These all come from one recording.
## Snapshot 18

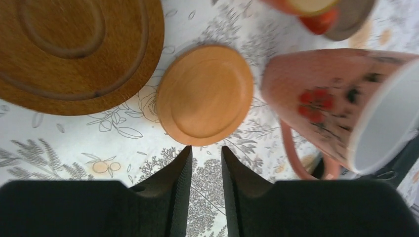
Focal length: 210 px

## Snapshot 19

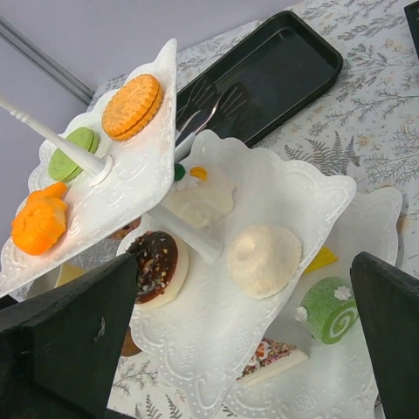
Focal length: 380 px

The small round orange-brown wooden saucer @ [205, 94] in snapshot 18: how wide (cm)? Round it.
9

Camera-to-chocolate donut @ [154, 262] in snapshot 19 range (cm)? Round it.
33

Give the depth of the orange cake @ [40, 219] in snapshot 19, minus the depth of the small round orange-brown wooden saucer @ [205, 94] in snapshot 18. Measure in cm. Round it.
4

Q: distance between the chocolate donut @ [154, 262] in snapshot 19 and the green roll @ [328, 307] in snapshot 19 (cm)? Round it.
16

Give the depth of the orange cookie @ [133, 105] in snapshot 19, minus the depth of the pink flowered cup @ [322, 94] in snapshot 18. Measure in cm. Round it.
10

